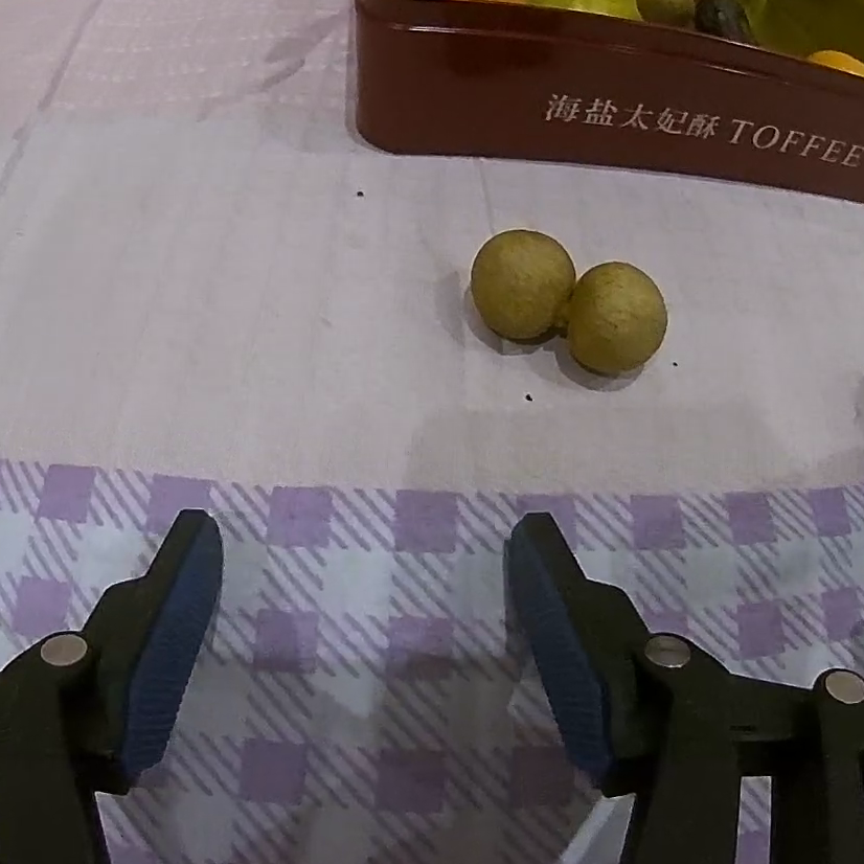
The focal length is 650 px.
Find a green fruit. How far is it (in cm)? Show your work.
Pixel: (524, 274)
Edge pixels: (502, 337), (538, 232)
Size in pixels = √((538 - 502)² + (337 - 232)²) = 111 px
True size ≈ 2.5 cm
Distance = focal length × true size / size in pixels = 650 × 2.5 / 111 = 14.6 cm
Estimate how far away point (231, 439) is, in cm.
13.7
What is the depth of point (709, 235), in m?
0.170
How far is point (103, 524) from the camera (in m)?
0.125
